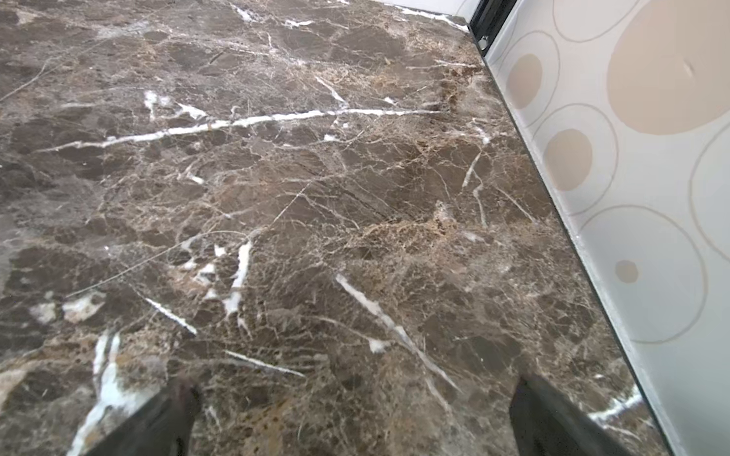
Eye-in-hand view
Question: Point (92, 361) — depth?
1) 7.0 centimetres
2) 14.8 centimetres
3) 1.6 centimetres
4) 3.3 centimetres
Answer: 2)

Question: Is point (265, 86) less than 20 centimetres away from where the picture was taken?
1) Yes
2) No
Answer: 2)

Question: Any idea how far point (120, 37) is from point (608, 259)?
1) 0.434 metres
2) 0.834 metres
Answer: 1)

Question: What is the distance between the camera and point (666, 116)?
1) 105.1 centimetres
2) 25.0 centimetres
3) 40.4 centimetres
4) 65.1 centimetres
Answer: 2)

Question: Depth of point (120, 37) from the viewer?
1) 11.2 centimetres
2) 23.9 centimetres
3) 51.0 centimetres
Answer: 2)

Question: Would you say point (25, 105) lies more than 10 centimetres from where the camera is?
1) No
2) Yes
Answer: 2)

